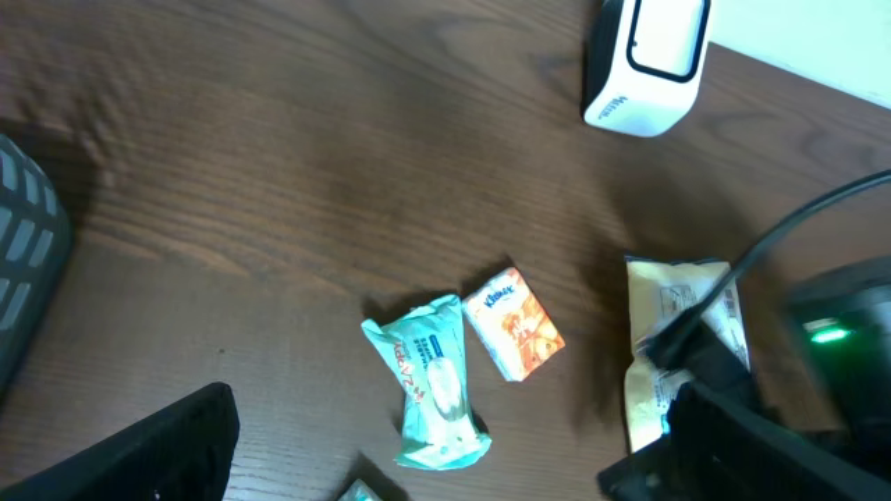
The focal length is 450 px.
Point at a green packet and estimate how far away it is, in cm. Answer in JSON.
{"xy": [419, 343], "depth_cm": 31.5}
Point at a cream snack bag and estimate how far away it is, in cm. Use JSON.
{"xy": [666, 285], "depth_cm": 37.4}
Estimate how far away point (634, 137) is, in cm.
44.6
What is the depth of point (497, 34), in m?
0.43
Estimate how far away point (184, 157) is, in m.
0.33
